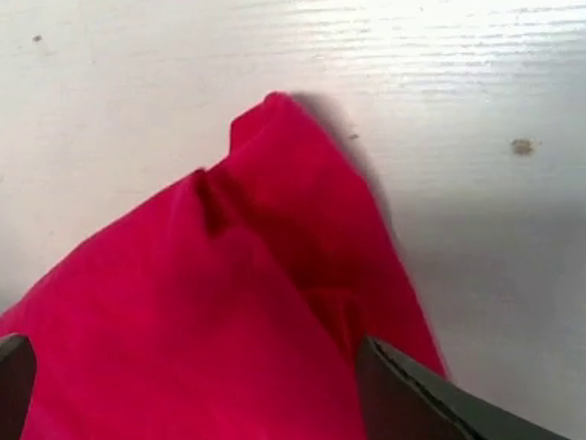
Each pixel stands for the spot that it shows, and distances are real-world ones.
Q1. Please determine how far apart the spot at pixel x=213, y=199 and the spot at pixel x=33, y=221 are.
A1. Approximately 0.132 metres.

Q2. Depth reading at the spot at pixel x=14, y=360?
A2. Somewhere near 0.127 metres.

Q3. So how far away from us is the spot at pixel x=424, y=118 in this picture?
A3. It's roughly 0.212 metres from the lens.

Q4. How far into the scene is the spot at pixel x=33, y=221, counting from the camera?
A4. 0.294 metres, roughly.

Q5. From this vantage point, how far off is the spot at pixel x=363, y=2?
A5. Somewhere near 0.209 metres.

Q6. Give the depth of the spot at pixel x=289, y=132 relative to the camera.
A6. That's 0.214 metres.

